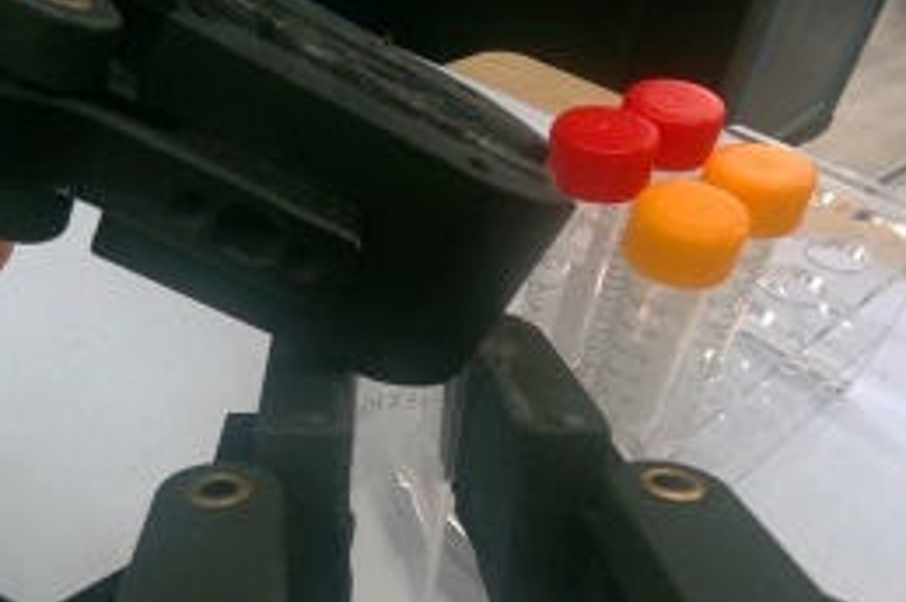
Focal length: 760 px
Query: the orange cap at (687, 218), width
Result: About 20 millimeters.
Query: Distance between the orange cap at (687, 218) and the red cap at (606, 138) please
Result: ~22 millimeters
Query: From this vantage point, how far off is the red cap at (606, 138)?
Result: I'd estimate 145 millimeters.
